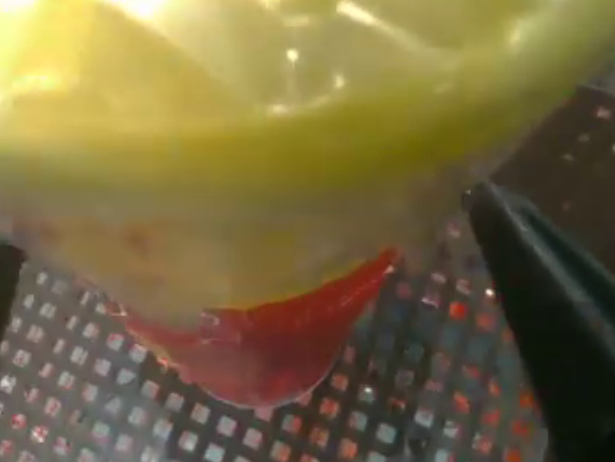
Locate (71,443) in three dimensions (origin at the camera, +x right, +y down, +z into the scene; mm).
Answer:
(-91, 82, 210)

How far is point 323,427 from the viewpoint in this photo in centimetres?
21.9

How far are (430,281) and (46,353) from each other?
0.518ft

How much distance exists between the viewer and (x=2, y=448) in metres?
0.21

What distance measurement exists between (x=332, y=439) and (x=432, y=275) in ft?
0.25

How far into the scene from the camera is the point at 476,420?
0.23 meters

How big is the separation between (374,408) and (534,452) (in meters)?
0.06

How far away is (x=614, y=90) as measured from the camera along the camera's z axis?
0.19 meters

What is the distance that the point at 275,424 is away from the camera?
217 mm

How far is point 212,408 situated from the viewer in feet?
0.71

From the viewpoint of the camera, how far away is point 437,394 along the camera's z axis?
0.23m

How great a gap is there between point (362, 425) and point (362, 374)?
0.02 metres

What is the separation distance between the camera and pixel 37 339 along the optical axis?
0.22 meters

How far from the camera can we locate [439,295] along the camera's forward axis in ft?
0.79

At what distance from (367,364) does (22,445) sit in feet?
0.45

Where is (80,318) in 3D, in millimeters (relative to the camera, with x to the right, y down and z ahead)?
(-93, 36, 226)

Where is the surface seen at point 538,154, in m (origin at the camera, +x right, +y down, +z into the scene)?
(0.078, -0.027, 0.215)
